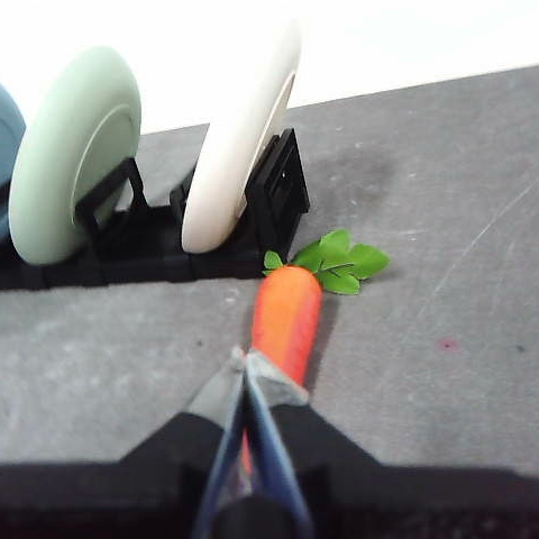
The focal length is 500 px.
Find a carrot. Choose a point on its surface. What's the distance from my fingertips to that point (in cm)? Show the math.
Where the fingertips would meet: pixel (245, 365), depth ≈ 13.4 cm
Carrot: pixel (288, 318), depth ≈ 30.0 cm
Ahead = object depth - fingertip depth = 30.0 - 13.4 = 16.6 cm
Right of the fingertips ≈ 2.5 cm
Down from the fingertips ≈ 0.4 cm
Distance = √(ahead² + right² + down²) = √(16.6² + 2.5² + 0.4²) = 16.8 cm
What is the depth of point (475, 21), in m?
0.634
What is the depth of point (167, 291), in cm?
41.8
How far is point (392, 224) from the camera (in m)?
0.418
